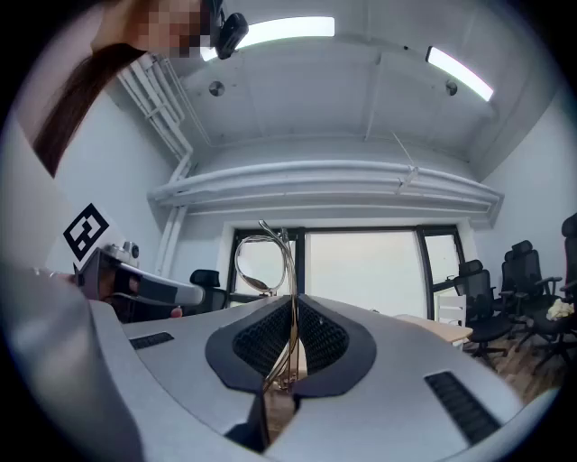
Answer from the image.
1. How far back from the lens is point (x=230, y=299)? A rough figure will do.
153 cm
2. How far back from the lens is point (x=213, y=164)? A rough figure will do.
196 cm
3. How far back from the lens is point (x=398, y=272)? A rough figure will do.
144 cm
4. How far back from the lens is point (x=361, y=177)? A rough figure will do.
119 cm
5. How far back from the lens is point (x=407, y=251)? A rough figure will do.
151 cm
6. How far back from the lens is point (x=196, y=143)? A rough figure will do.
194 cm
